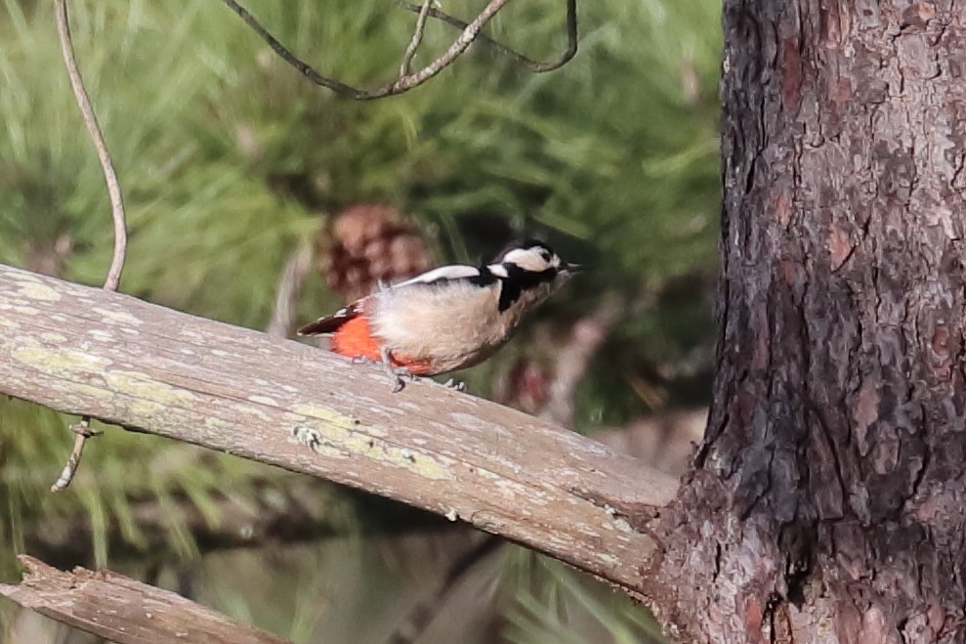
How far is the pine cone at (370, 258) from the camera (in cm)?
963.1
